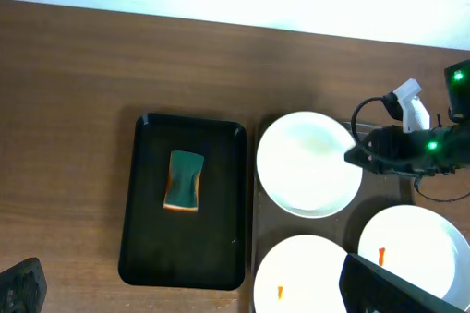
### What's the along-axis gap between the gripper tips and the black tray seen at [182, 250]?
30.3 cm

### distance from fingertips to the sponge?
41.1 cm

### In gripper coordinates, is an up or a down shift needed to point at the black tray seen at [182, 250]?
down

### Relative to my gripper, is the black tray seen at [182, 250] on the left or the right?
left

